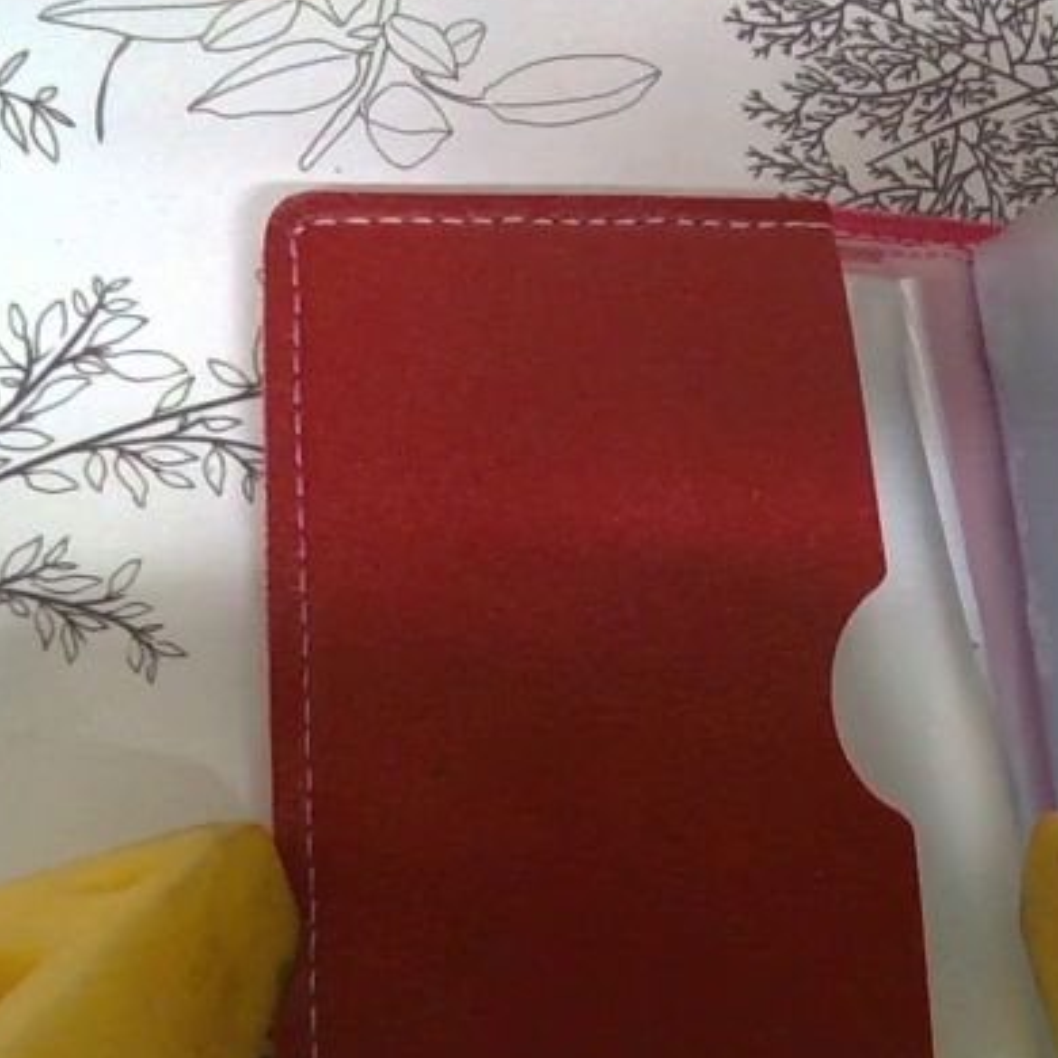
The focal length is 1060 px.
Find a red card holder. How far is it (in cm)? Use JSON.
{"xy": [609, 891], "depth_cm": 9.3}
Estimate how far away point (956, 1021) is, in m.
0.098
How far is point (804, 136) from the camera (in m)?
0.122
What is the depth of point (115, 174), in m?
0.105
